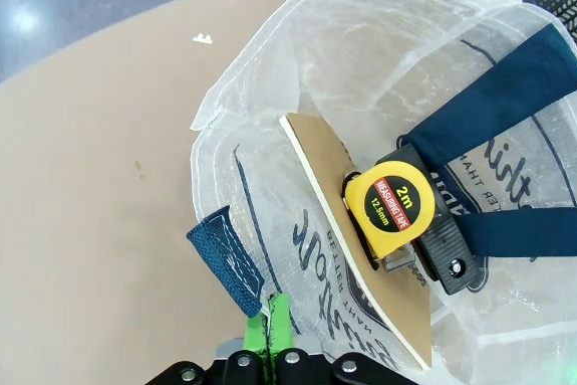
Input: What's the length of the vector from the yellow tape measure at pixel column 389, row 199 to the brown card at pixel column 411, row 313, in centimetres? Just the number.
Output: 7.8
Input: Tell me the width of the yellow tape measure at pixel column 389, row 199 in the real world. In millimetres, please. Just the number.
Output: 49
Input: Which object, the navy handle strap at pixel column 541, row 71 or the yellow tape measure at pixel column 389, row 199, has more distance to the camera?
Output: yellow tape measure
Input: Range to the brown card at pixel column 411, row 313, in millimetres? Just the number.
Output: 225
